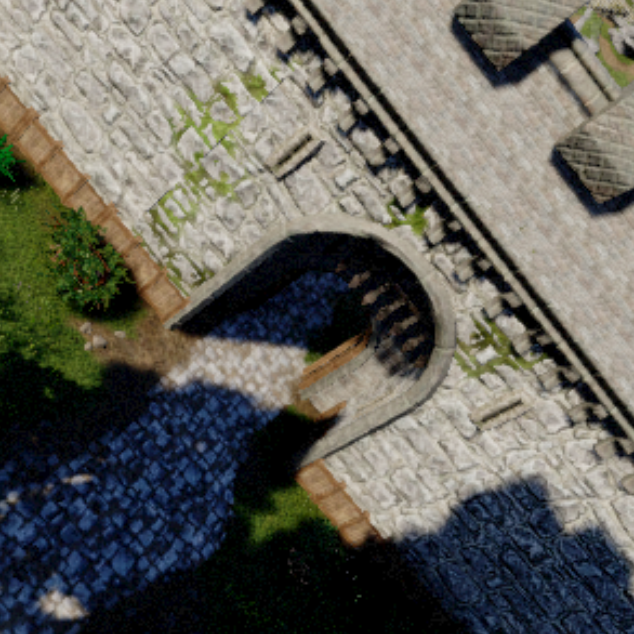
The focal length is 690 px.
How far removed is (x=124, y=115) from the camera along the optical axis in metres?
16.0

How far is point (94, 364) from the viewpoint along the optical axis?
15817mm

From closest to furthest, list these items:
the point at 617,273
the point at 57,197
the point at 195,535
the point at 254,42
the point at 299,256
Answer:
the point at 617,273, the point at 254,42, the point at 195,535, the point at 57,197, the point at 299,256

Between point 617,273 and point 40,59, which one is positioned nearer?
point 617,273

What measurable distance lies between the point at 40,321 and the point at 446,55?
1023 centimetres

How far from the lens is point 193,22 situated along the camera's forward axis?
47.2ft

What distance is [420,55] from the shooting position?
12596mm

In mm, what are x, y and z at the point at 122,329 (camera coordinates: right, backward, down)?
(-4742, -16900, 250)

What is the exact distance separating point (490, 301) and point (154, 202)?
828cm

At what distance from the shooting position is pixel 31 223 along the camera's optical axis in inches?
647

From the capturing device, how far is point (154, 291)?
1770cm

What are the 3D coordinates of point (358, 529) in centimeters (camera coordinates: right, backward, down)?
(109, -1878, 553)

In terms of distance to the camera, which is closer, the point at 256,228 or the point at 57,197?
the point at 256,228

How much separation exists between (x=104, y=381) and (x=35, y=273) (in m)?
2.96

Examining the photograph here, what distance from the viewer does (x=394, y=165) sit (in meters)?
14.2

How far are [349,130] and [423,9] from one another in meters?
2.89

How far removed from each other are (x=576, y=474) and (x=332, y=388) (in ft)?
23.5

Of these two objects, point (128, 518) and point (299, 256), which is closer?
point (128, 518)

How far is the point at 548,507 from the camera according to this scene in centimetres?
1660

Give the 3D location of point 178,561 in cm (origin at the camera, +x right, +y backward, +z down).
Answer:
(-292, -1500, 509)

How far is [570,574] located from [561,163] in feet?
33.6

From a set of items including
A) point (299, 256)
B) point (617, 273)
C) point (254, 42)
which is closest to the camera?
point (617, 273)

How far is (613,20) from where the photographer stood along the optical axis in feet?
130
